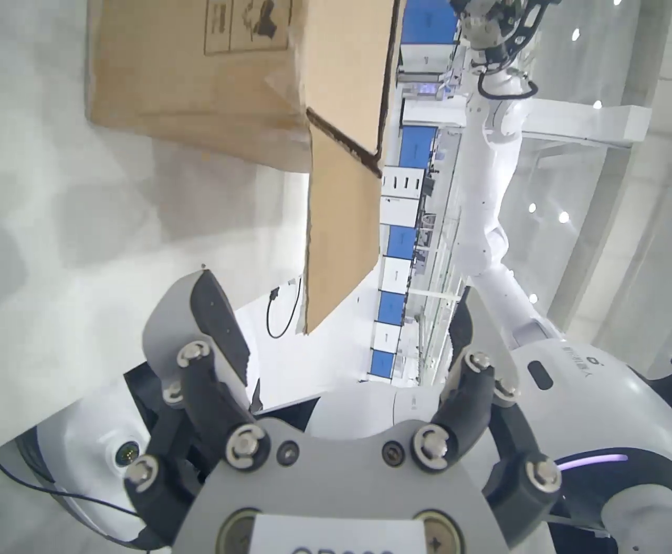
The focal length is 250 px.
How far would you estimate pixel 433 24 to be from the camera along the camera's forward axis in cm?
294.3

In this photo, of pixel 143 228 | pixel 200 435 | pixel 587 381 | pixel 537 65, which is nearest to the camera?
pixel 200 435

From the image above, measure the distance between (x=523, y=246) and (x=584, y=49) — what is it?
11.732ft

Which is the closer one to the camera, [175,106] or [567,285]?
[175,106]

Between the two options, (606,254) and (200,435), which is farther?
(606,254)

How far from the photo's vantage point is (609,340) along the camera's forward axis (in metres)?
4.061

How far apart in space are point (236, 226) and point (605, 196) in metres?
5.715

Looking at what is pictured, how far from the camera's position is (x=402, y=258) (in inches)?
211.64

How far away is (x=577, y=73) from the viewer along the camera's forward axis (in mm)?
3503

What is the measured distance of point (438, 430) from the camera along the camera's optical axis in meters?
0.061

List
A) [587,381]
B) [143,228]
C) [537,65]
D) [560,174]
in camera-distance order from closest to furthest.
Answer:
[143,228] < [587,381] < [537,65] < [560,174]

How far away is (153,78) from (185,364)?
0.520ft

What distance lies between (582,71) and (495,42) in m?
5.596

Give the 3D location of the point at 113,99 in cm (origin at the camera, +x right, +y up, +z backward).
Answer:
(-13.9, 10.8, -14.0)

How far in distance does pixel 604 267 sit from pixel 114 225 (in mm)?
5857

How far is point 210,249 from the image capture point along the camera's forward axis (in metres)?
0.286

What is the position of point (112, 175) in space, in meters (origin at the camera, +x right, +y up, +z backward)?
(-0.170, 0.075, -0.176)

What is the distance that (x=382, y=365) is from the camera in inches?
243.96

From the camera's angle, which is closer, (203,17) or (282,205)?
(203,17)

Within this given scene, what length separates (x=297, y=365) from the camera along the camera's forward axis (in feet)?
7.974

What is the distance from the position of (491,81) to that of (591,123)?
4784 millimetres

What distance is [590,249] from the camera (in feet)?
13.410

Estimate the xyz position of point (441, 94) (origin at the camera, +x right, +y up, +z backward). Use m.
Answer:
(1.828, 3.337, -4.431)
